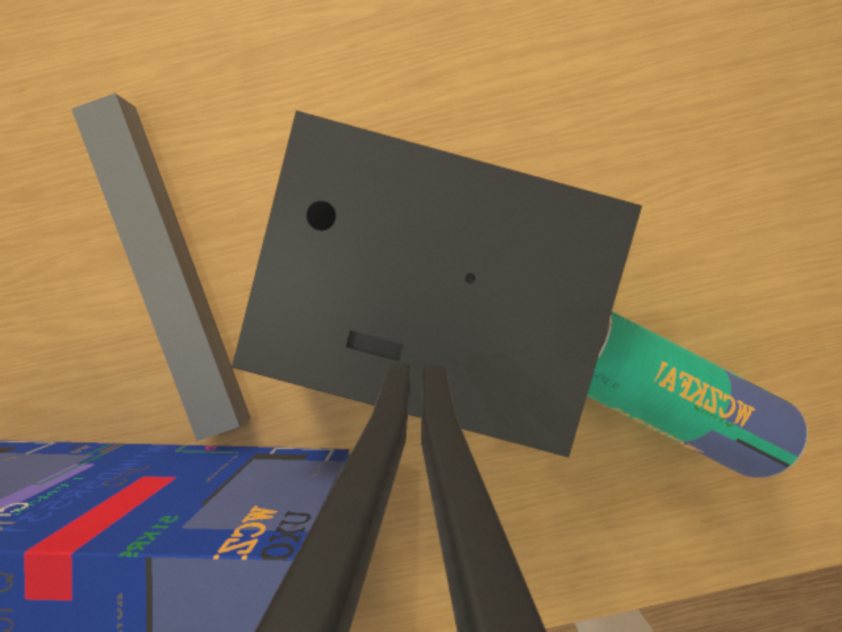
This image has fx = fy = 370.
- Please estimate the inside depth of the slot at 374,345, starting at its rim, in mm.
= 5
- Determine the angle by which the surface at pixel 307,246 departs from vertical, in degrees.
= 90
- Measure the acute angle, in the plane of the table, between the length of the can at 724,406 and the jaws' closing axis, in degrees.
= 24
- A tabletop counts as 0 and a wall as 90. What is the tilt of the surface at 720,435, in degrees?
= 26
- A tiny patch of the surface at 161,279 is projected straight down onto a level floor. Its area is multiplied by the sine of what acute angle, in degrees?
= 90
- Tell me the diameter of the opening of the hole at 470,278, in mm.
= 5
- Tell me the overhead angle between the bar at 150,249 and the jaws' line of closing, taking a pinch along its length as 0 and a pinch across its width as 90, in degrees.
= 68
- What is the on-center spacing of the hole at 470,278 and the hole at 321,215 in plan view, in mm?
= 76
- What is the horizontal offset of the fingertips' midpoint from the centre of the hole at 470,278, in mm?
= 42
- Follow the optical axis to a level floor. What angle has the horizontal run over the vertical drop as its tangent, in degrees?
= 2
